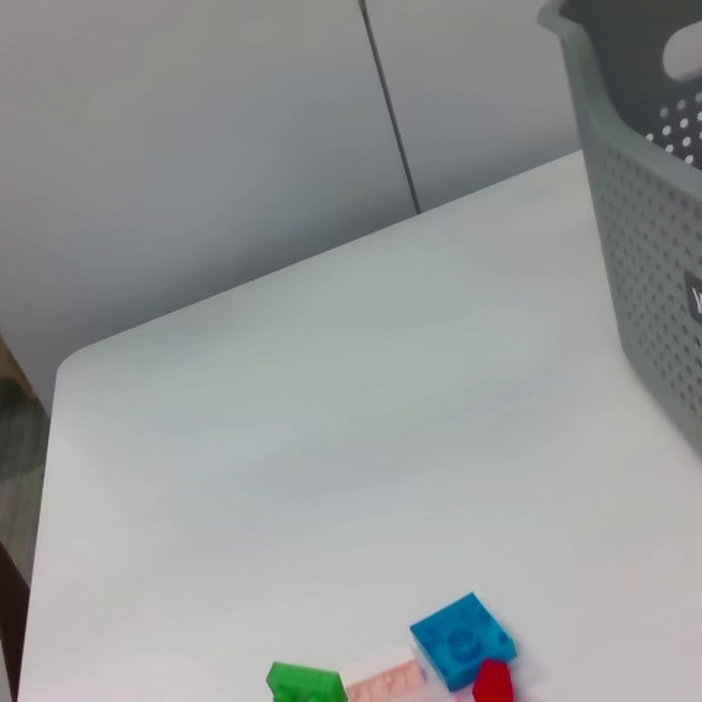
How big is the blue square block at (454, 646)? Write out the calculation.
Real size ≈ 3.2 cm
Endpoints: (429, 661), (497, 623)
Size in pixels = sqrt((497 - 429)^2 + (661 - 623)^2) = 78 px
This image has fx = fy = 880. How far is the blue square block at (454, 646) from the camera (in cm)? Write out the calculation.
Depth = focal length * real size / size in pixels = 880 * 3.2 / 78 = 36.1 cm
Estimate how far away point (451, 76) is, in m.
0.746
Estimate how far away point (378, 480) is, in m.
0.481
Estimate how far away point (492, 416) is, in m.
0.494
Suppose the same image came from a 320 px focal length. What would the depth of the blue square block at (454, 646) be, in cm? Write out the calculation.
Depth = focal length * real size / size in pixels = 320 * 3.2 / 78 = 13.1 cm
